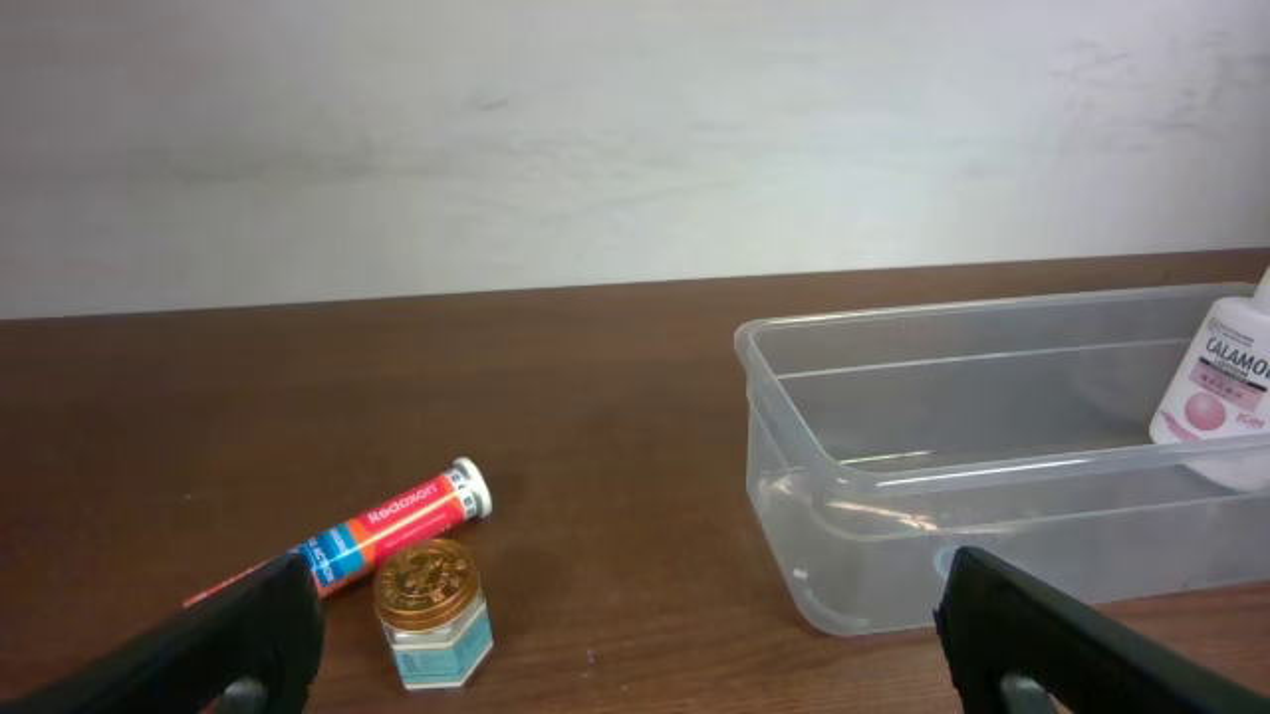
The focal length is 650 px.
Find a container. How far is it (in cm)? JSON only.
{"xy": [949, 417], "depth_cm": 37.5}
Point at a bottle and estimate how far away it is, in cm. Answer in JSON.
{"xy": [1215, 407], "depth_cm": 34.0}
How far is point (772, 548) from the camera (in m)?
0.312
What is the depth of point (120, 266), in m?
0.567
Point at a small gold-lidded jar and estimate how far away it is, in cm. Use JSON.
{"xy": [429, 601], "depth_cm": 24.3}
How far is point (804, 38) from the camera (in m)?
0.540
